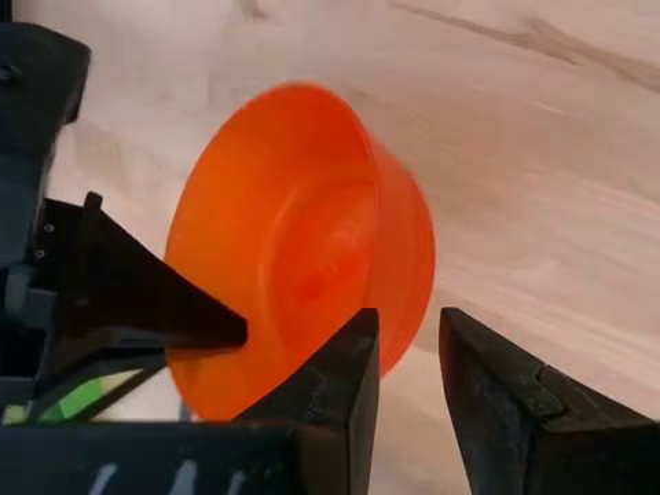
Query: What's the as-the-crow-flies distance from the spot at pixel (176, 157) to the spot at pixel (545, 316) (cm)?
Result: 27.7 cm
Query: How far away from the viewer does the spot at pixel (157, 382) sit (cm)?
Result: 44.9 cm
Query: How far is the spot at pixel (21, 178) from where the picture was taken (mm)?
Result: 94 mm
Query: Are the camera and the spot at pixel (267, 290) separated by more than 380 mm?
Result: no
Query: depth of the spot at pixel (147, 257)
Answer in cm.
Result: 18.0 cm
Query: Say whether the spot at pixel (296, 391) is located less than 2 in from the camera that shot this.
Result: no
